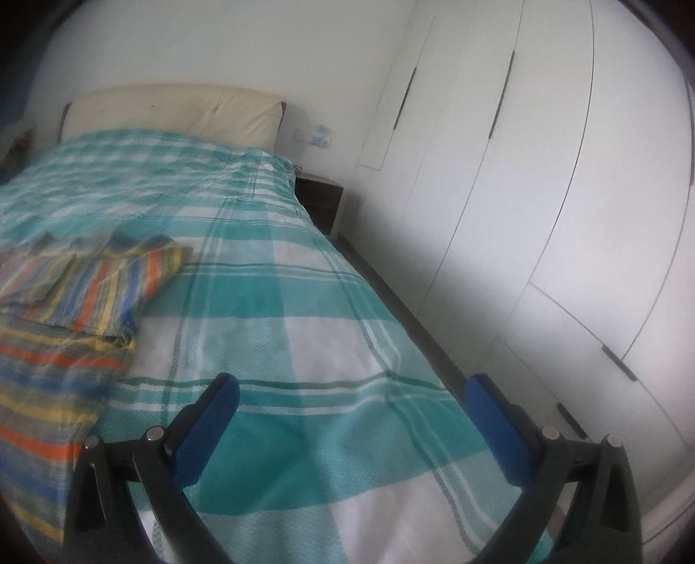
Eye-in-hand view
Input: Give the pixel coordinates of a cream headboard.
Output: 174,109
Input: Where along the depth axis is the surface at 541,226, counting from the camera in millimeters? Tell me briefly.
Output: The z-distance from the camera to the surface at 541,226 is 639 mm.
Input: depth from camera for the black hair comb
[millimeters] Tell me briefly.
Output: I can't find the black hair comb in this picture.
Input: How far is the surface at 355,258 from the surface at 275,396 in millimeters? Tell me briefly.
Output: Taking depth into account, the surface at 355,258 and the surface at 275,396 are 1517 mm apart.
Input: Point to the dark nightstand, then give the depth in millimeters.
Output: 319,202, 1510 mm
